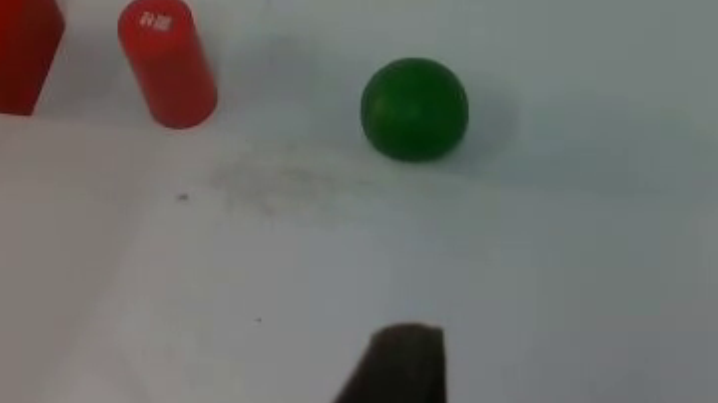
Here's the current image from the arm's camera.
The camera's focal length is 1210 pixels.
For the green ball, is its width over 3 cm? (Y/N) Y
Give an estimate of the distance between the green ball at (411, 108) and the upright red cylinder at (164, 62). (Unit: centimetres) roughly 9.8 cm
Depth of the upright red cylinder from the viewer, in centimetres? roughly 47.7 cm
